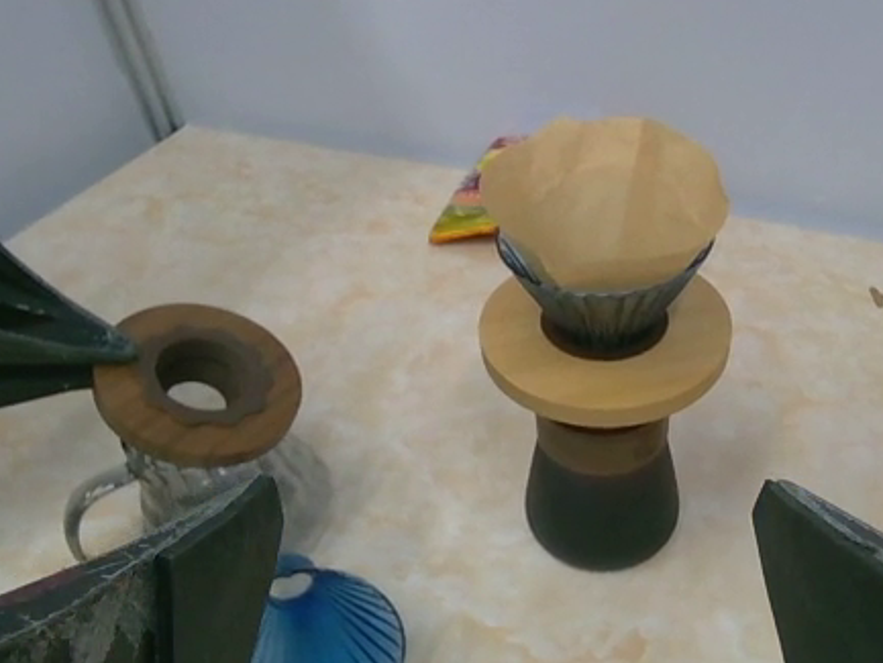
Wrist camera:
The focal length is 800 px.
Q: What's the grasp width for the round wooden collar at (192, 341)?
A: around 8.0 cm
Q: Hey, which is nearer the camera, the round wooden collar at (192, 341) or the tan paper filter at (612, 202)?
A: the tan paper filter
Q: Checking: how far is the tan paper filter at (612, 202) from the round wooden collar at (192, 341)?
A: around 23.0 cm
